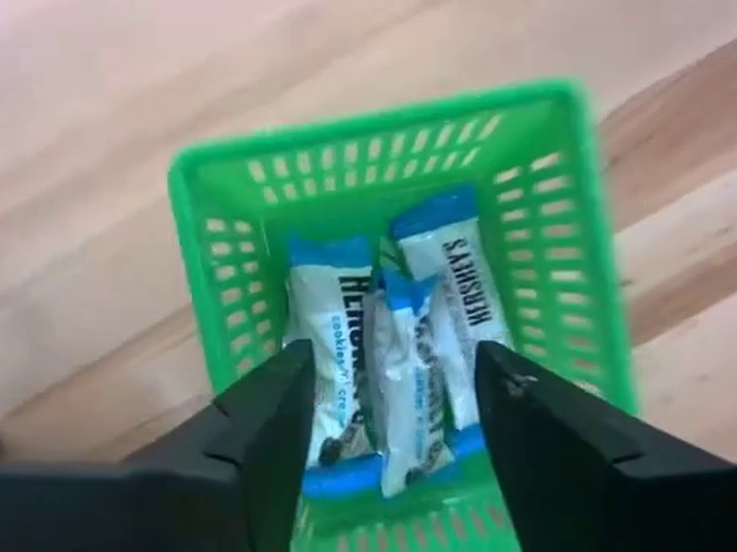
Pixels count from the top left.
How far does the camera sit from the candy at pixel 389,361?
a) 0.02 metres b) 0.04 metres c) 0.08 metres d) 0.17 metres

d

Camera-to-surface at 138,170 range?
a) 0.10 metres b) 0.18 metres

b

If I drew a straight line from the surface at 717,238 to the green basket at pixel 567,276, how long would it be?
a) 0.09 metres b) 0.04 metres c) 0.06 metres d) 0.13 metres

a

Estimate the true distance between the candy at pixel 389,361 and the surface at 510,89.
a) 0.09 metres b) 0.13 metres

a

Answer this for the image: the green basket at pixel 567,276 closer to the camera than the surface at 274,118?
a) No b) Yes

b

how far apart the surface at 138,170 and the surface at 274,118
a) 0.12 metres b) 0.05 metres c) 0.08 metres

b

